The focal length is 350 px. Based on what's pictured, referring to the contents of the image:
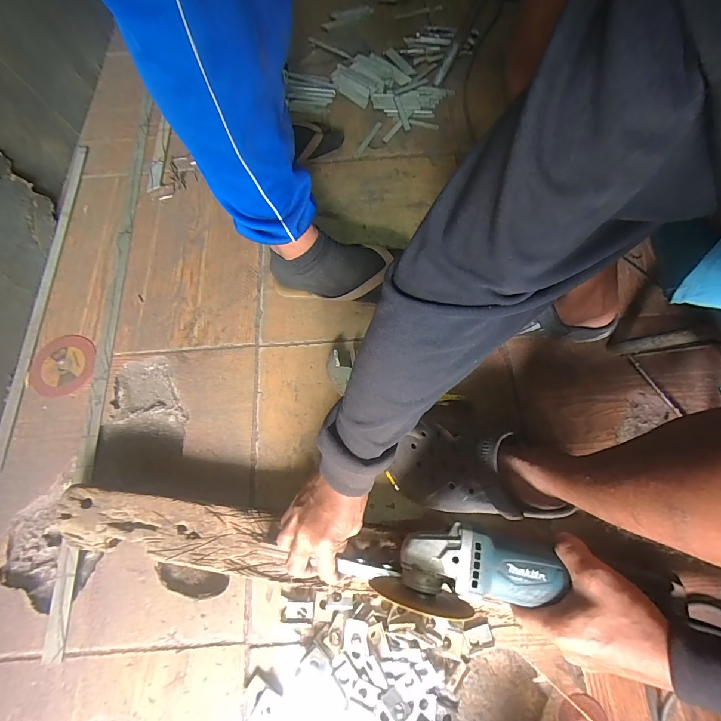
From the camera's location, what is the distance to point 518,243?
0.636ft

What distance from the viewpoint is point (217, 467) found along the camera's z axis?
0.505 metres

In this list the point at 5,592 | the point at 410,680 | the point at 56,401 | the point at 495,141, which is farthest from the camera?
the point at 56,401

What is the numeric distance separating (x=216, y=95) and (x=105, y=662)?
644 millimetres

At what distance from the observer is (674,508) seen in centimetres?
18.7

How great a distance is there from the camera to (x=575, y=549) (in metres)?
0.315

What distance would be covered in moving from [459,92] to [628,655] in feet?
3.249

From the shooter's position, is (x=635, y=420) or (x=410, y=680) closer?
(x=410, y=680)

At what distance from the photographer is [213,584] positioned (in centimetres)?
45.5

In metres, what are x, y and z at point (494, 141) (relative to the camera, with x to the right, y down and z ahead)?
(0.080, -0.130, 0.206)

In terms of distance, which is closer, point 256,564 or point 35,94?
point 256,564

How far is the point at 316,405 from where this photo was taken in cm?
53.5

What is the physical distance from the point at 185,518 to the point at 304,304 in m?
0.358

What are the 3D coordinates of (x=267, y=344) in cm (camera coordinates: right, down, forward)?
(-15.5, -2.7, 57.5)

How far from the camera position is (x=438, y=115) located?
75.9 cm

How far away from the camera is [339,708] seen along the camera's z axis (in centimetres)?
39.8

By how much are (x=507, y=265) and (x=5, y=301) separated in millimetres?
762

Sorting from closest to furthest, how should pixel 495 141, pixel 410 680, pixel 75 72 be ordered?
pixel 495 141 → pixel 410 680 → pixel 75 72

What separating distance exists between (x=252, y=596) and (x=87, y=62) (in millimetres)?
1142

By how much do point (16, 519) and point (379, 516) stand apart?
514mm

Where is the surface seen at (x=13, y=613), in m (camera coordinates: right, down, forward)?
(-0.451, 0.329, 0.449)

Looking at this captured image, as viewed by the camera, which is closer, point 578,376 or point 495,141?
point 495,141

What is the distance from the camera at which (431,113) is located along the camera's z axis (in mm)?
764
